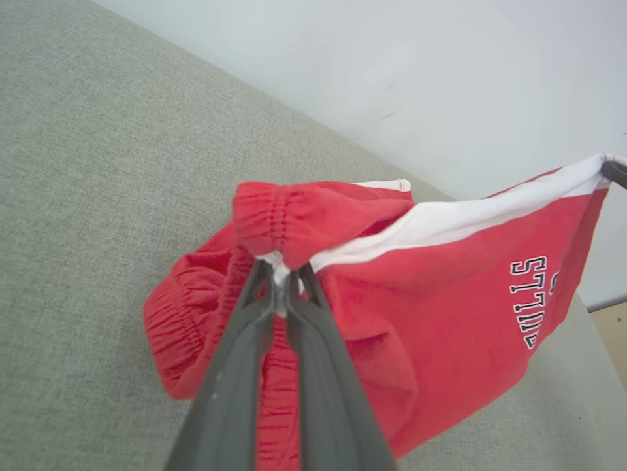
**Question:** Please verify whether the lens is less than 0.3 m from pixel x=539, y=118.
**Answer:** No.

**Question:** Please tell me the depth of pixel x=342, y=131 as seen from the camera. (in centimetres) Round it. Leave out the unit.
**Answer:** 51

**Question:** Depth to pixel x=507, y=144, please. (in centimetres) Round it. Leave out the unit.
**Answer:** 56

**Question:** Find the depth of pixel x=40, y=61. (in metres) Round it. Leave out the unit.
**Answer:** 0.18

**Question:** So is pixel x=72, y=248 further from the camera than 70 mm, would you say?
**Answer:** Yes.

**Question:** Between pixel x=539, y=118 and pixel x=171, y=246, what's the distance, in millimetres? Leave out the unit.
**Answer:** 593

